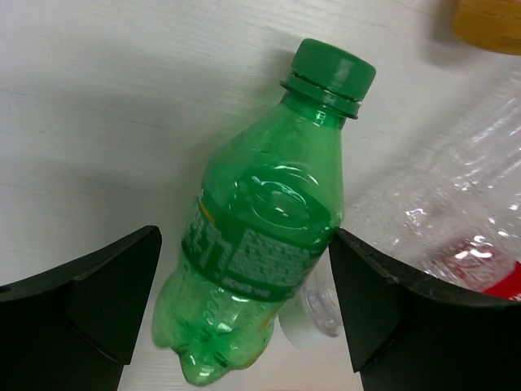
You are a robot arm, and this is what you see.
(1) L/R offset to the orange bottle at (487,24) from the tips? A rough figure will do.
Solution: Around 9 cm right.
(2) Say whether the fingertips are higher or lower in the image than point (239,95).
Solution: In the image, the fingertips appear lower than point (239,95).
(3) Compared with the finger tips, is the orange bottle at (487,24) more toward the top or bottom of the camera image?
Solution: The orange bottle at (487,24) is closer to the top edge than the finger tips.
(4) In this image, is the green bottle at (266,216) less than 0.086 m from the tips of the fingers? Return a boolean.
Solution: True
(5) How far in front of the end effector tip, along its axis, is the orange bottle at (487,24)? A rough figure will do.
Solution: Approximately 4 cm.
